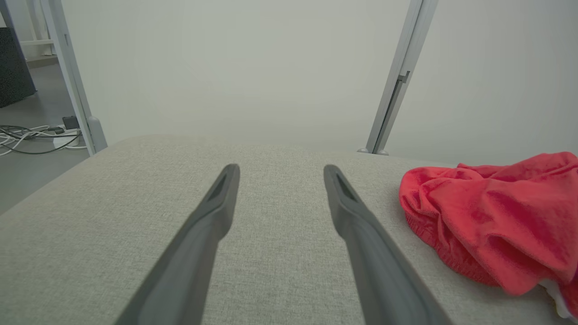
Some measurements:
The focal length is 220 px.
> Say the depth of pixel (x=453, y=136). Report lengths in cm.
Around 70.5 centimetres
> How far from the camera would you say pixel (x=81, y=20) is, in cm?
Around 60.2 centimetres
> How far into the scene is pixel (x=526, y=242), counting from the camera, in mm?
Around 176 millimetres
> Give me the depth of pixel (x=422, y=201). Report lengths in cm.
Around 24.2 centimetres
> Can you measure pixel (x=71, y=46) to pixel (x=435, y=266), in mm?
Around 1031 millimetres
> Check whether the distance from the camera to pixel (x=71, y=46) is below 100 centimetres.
Yes
